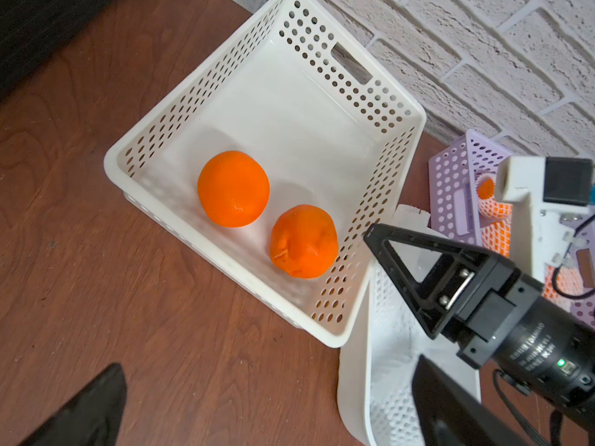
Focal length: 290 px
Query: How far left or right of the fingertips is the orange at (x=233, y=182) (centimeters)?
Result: The left-right offset of the orange at (x=233, y=182) with respect to the end effector is 3.9 centimeters left.
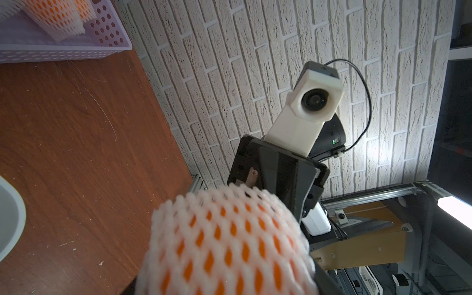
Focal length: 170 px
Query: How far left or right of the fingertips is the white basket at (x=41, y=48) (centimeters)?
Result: The left-right offset of the white basket at (x=41, y=48) with respect to the end effector is 25.0 centimeters left.
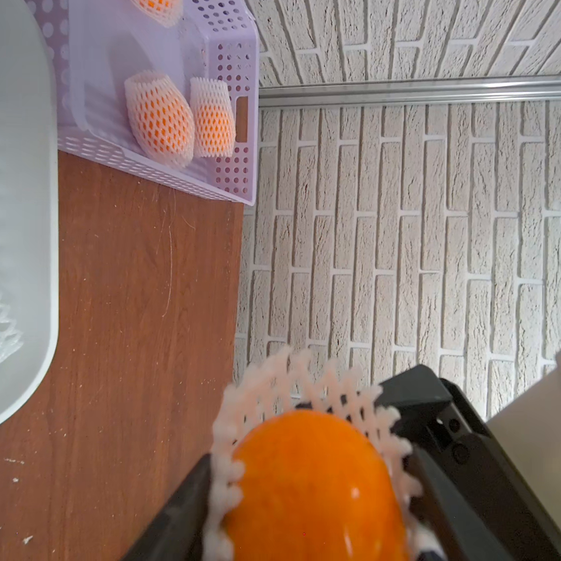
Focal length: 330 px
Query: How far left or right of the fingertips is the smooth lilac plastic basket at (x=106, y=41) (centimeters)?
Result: The left-right offset of the smooth lilac plastic basket at (x=106, y=41) with respect to the end effector is 20.7 centimeters left.
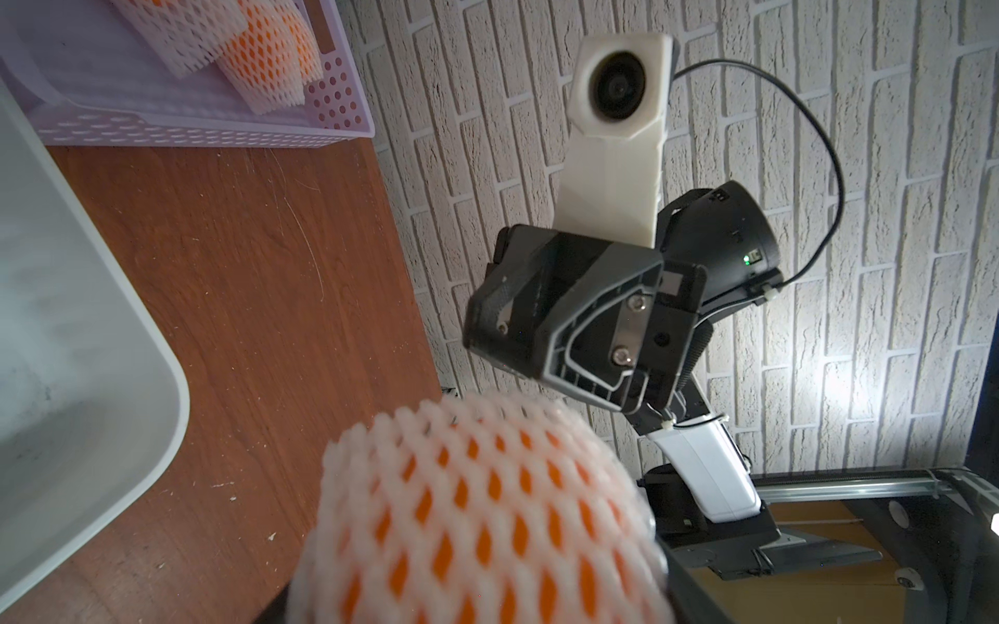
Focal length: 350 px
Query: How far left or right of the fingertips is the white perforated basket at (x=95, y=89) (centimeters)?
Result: The left-right offset of the white perforated basket at (x=95, y=89) with respect to the end effector is 26.8 centimeters left.
